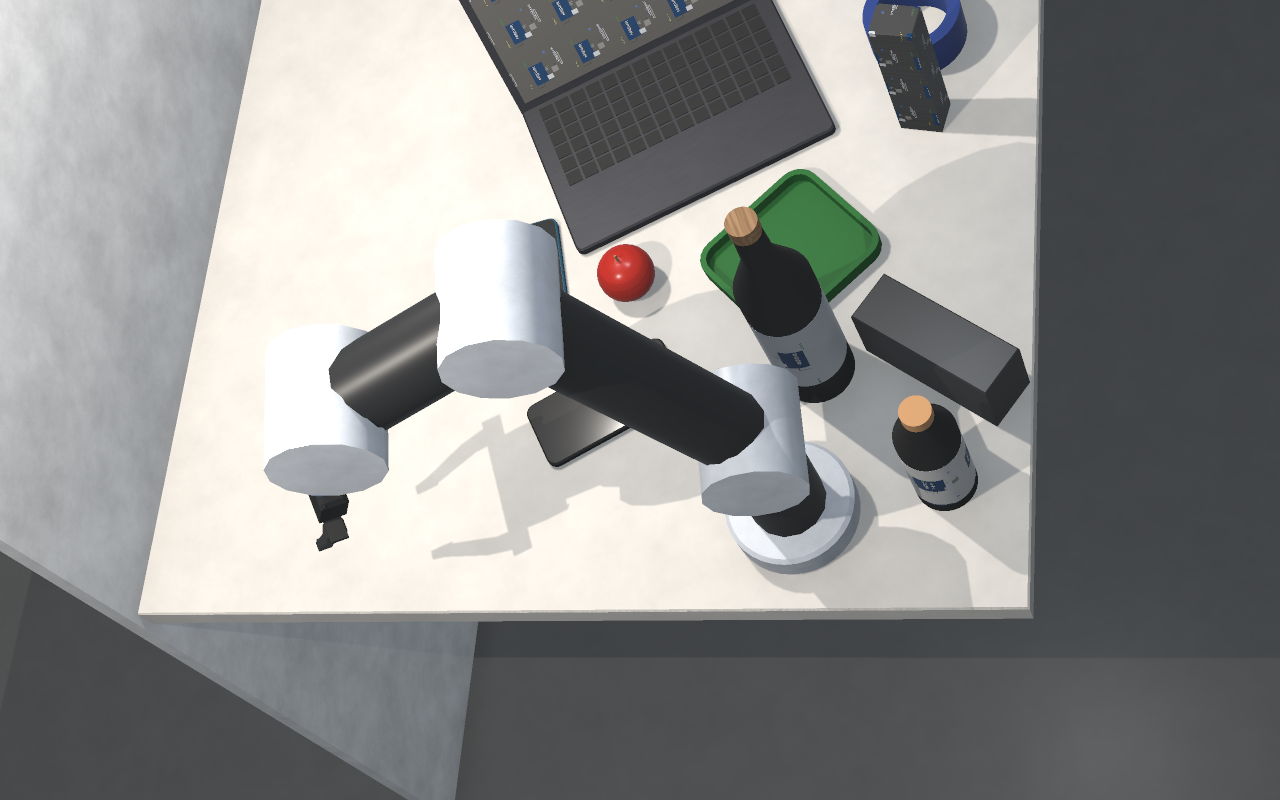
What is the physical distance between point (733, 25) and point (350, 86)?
0.463 meters

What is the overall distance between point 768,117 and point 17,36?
0.764 m

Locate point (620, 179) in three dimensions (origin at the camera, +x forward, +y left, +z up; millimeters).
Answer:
(2185, 21, 236)

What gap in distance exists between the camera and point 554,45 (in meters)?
2.221

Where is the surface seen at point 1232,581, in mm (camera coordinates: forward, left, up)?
(2719, -789, -242)

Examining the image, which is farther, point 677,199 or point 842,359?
point 677,199

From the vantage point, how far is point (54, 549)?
2016mm

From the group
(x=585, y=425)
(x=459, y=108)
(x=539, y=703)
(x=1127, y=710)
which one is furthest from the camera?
(x=539, y=703)

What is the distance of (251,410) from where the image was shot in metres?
2.219

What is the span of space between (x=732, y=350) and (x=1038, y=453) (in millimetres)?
940

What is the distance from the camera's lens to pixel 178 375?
225.1 centimetres

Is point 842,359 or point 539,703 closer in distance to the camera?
point 842,359

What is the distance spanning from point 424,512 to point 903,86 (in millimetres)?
650

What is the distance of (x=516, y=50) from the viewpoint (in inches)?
87.27

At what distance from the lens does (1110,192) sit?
9.882 feet

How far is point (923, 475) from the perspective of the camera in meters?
1.855

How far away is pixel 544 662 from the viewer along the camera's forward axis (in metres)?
2.972
